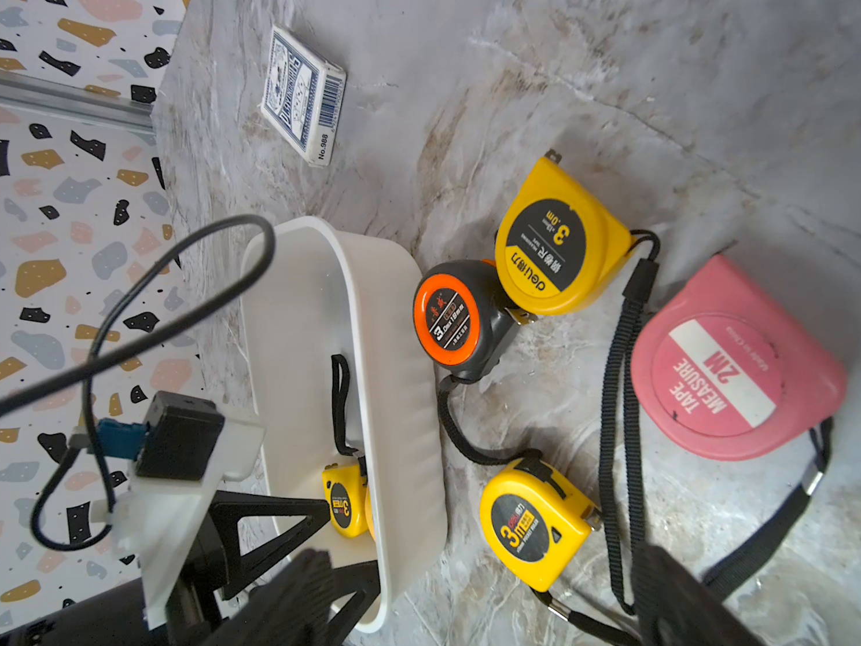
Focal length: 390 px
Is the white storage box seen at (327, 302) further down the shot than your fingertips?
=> no
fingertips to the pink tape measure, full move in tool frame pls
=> right by 86 millimetres, up by 18 millimetres, forward by 53 millimetres
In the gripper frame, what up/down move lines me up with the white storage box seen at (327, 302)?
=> down by 33 millimetres
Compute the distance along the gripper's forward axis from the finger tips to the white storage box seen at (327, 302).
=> 256 millimetres
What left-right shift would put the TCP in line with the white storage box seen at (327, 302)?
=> left by 139 millimetres
